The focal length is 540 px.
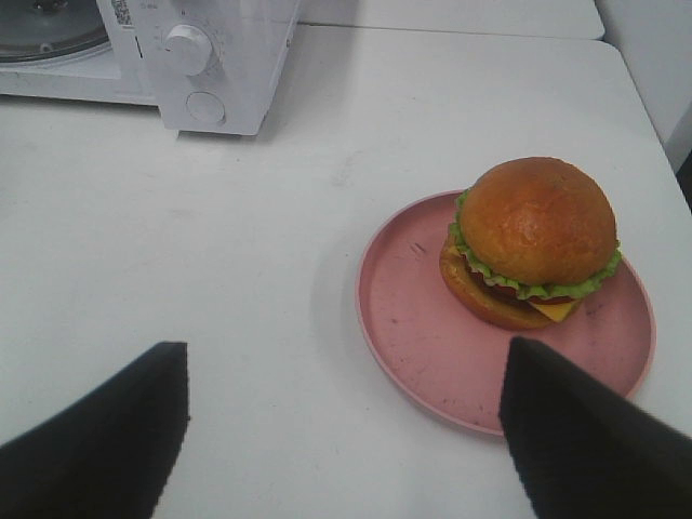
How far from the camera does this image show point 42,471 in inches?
2.71

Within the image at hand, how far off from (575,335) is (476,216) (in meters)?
0.122

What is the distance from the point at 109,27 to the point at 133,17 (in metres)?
0.026

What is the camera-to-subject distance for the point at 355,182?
1.669 ft

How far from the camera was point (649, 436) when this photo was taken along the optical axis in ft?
0.259

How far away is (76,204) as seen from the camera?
487mm

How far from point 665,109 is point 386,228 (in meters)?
0.343

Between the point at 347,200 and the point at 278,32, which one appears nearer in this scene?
the point at 347,200

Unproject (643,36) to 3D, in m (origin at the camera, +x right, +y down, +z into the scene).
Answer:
(0.333, -0.226, 0.610)

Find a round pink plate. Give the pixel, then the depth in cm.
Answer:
(433, 324), 40.2 cm

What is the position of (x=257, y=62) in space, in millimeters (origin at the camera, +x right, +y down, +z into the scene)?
(-80, -160, 492)

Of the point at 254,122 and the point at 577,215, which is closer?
the point at 577,215

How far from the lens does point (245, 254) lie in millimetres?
451

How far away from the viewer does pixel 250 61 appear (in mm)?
468

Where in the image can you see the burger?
(535,239)

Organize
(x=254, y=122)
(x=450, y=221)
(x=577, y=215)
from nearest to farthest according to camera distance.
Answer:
(x=577, y=215) → (x=450, y=221) → (x=254, y=122)

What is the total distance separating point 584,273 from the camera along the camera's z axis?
355 millimetres

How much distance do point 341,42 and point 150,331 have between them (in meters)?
0.430

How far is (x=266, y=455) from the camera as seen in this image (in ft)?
1.134
